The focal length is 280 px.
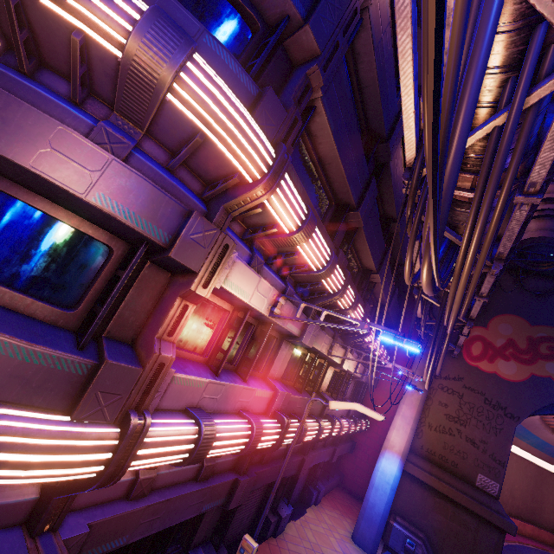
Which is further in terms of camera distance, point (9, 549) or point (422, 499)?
point (422, 499)

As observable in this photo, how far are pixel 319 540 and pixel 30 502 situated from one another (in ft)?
42.1

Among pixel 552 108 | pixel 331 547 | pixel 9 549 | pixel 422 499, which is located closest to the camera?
pixel 9 549

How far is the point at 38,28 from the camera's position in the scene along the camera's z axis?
329 cm

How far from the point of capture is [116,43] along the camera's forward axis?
319 centimetres

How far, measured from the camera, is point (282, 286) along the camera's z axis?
7.38 metres

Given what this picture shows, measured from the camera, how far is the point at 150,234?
371 cm

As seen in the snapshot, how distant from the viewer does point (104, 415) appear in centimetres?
353

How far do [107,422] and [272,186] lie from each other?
164 inches

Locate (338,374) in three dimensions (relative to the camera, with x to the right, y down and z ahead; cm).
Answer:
(316, 505, 1436)

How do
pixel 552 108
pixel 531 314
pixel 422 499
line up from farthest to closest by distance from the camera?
pixel 531 314, pixel 422 499, pixel 552 108

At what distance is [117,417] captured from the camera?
3.64m

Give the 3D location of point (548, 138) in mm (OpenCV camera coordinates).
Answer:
(3859, -1964, 3939)

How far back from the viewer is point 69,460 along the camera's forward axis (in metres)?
3.15

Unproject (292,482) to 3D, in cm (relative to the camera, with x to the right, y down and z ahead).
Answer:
(69, 931, 1255)

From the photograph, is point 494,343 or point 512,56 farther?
point 494,343

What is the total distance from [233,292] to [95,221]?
2.56 m

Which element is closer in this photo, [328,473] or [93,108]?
[93,108]

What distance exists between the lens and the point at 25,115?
3125mm

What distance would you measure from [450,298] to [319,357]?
6.20m

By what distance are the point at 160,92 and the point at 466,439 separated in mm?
20885

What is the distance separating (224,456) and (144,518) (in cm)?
250

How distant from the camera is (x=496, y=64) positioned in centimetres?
355
